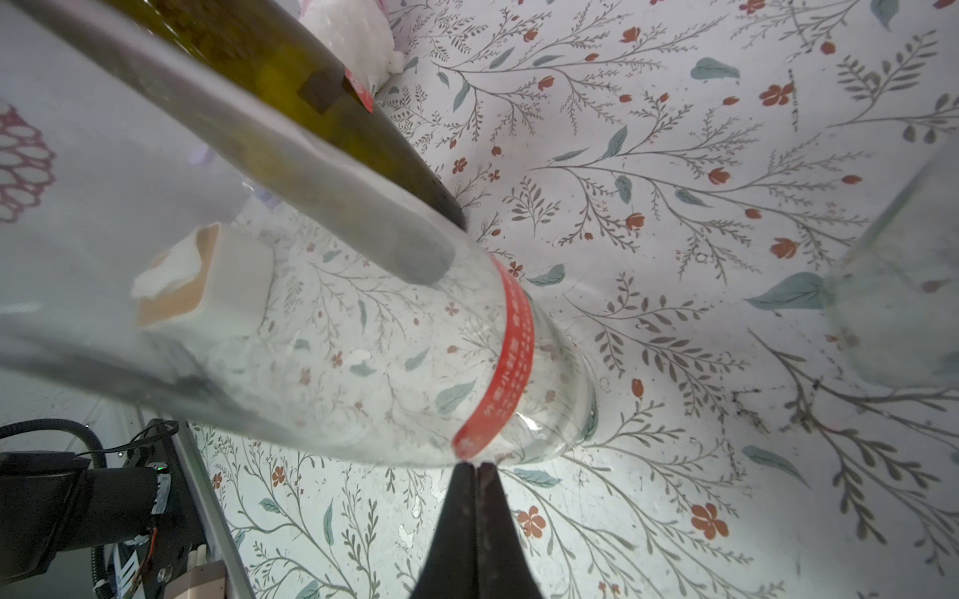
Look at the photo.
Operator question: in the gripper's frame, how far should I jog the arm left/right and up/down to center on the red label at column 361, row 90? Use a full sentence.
The alignment correction needed for the red label at column 361, row 90 in gripper coordinates is 6.7 centimeters left and 9.9 centimeters up.

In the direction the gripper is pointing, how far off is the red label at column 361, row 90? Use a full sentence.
Counting only the direction the gripper points, the red label at column 361, row 90 is ahead of the jaw tips by 15.8 centimeters.

